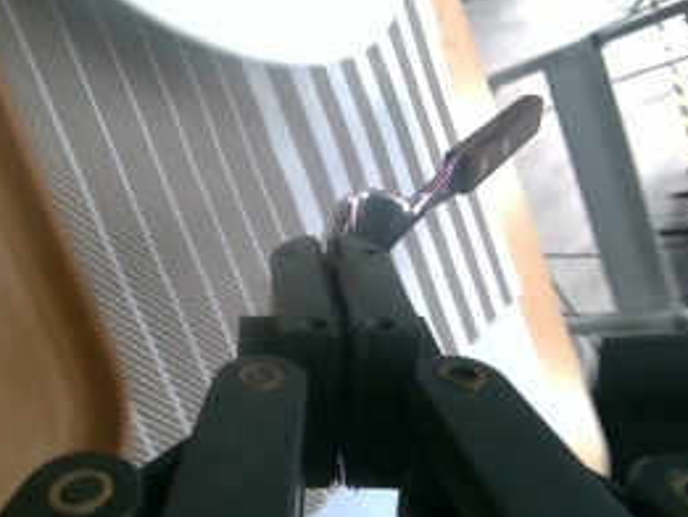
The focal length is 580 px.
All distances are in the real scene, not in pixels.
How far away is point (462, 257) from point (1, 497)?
0.745 ft

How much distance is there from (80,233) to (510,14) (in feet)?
5.91

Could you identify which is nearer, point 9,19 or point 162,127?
point 9,19

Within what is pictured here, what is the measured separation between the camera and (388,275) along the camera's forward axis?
0.329ft

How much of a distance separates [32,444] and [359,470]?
86mm

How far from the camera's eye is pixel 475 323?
0.29 metres

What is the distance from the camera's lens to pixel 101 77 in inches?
6.18

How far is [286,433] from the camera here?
0.06 meters

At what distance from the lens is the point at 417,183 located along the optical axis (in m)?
0.28

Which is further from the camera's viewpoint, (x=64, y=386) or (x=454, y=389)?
(x=64, y=386)

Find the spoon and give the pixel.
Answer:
(375,217)

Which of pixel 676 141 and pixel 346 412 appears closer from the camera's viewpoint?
pixel 346 412

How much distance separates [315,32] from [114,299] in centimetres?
11.6

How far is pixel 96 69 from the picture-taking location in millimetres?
156

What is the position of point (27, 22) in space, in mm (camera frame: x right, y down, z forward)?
(-85, -63, 143)

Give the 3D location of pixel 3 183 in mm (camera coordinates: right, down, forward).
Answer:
(-81, -18, 127)

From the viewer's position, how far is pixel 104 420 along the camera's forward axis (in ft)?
0.44

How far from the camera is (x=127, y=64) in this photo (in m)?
0.16
